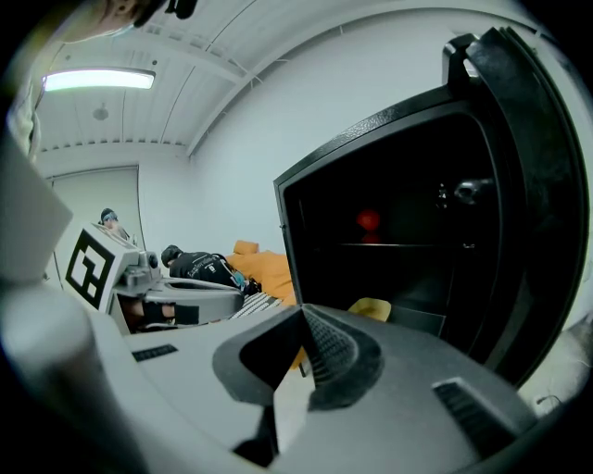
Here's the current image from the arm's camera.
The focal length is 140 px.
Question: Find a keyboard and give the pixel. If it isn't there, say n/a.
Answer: n/a

